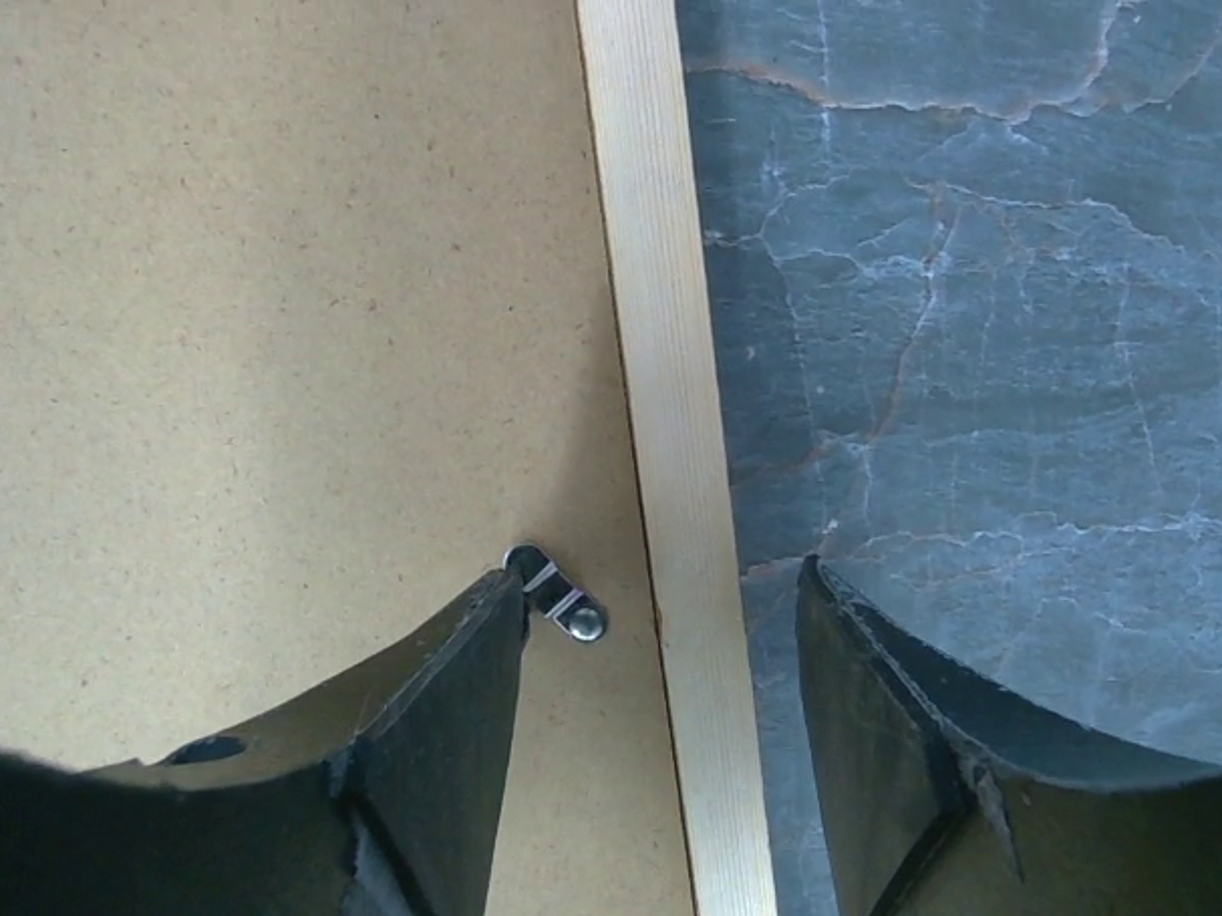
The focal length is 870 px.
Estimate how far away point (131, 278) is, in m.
0.147
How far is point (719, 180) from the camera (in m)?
0.154
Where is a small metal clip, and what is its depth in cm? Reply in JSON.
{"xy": [556, 594], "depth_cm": 16.3}
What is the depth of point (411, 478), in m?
0.158
